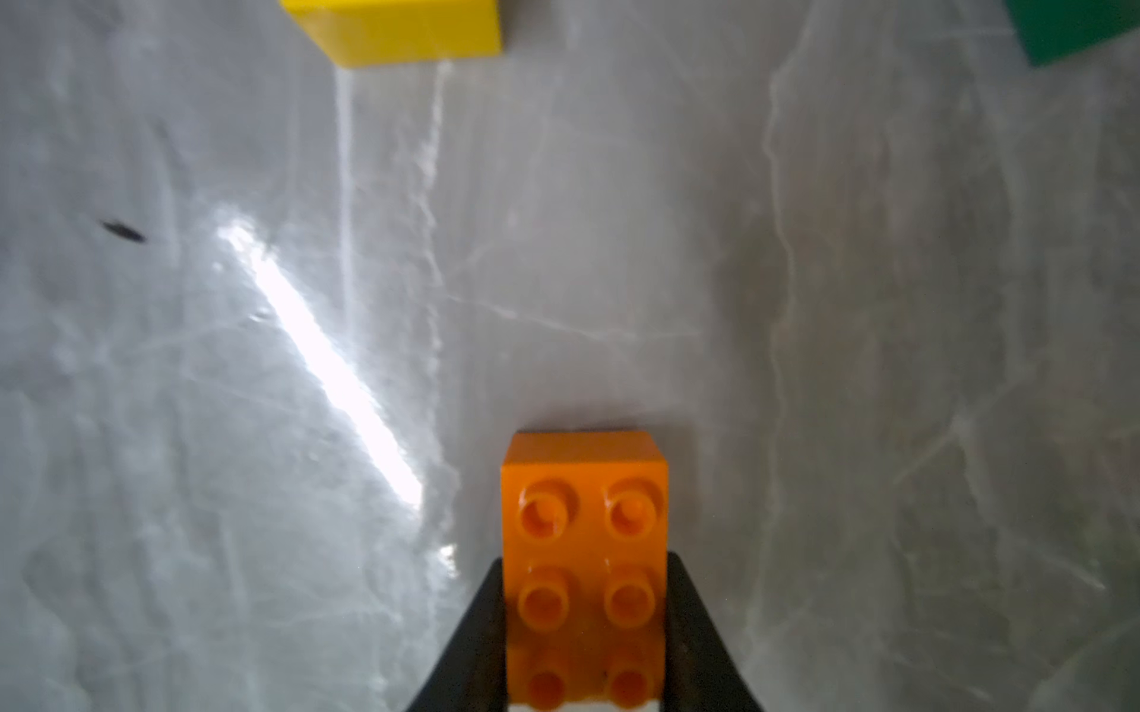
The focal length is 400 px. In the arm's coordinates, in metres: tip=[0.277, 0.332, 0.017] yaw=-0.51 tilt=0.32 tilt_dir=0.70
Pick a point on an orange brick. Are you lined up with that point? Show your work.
Orange brick: at (584, 494)
Spot straight below the gripper: (569, 582)
Offset right in the picture ≈ 0.000 m
Offset up in the picture ≈ 0.029 m
Picture right, in the arm's axes = (cos(yaw), sin(yaw)) = (cos(-0.51), sin(-0.51)) = (0.873, -0.488)
Picture up, in the arm's axes = (-sin(yaw), cos(yaw)) = (0.488, 0.873)
Move = offset right · picture right + offset up · picture up = 0.000 · (0.873, -0.488) + 0.029 · (0.488, 0.873) = (0.014, 0.025) m
New position = tip + move = (0.277, 0.332) + (0.014, 0.025) = (0.291, 0.357) m
Distance to move = √(0.014² + 0.025²) = 0.029 m
Lined up (within 0.02 m)? 0.029 ≥ 0.02, so no
